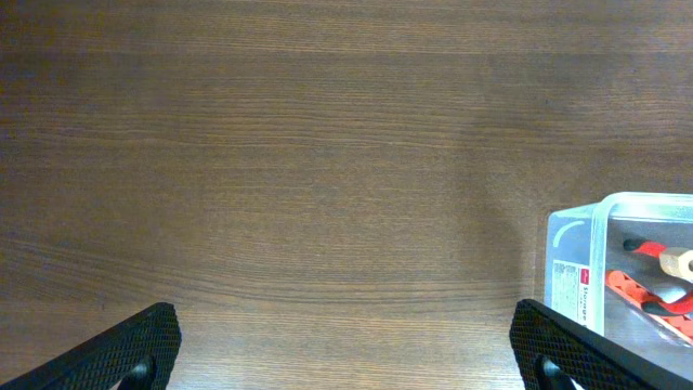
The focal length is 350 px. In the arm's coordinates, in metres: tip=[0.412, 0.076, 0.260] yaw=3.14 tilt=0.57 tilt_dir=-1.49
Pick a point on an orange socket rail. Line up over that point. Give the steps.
Orange socket rail: pixel (624, 286)
Spot straight below the gripper: (361, 257)
Gap right in the picture ≈ 0.249 m
Gap up in the picture ≈ -0.024 m
Picture right, in the arm's axes = (cos(yaw), sin(yaw)) = (cos(3.14), sin(3.14)) = (-1.000, 0.002)
Picture up, in the arm's axes = (-sin(yaw), cos(yaw)) = (-0.002, -1.000)
Move = gap right × picture right + gap up × picture up = 0.249 × (-1.000, 0.002) + (-0.024) × (-0.002, -1.000) = (-0.249, 0.024) m
New position = tip + move = (0.412, 0.076) + (-0.249, 0.024) = (0.163, 0.100) m
Distance to move = √((-0.249)² + 0.024²) = 0.250 m
Lined up before the move (within 0.02 m)? 0.250 ≥ 0.02, so no
